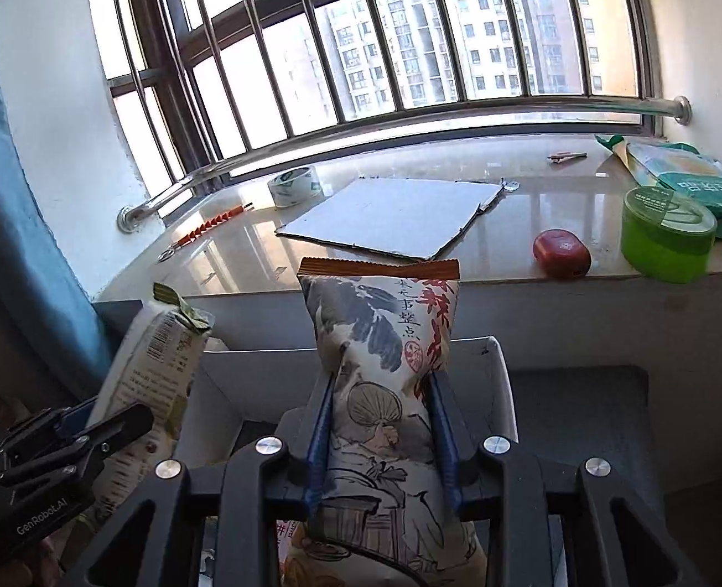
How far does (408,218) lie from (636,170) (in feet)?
1.19

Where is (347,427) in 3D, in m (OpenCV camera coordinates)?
(-0.004, 0.039, 0.094)

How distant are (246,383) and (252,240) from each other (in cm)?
26.1

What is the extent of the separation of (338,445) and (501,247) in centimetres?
28.4

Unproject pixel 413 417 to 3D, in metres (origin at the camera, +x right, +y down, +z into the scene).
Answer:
(0.015, 0.037, 0.096)

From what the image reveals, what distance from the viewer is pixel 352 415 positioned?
0.10 m

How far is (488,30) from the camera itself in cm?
45.6

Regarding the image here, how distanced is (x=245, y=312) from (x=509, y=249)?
0.30 metres

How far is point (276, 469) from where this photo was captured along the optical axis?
2.91 inches

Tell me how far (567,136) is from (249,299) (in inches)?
27.35

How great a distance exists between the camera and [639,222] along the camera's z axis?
21.5 centimetres

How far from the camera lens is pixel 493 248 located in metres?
0.32

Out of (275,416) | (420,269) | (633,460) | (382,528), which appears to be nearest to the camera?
(382,528)

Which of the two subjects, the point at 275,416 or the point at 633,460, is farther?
the point at 275,416

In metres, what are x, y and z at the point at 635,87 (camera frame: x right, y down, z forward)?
(0.571, -0.441, 0.438)

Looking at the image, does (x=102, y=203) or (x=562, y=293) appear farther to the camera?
(x=102, y=203)

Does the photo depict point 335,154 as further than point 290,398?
Yes

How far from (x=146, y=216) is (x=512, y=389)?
82.4 cm

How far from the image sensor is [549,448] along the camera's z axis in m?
0.25

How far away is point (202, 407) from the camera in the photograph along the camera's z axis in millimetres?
317

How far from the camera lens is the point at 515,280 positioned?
27.3cm

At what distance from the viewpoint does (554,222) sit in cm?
32.7

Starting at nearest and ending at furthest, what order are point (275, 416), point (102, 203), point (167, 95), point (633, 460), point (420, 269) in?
point (420, 269)
point (633, 460)
point (275, 416)
point (102, 203)
point (167, 95)
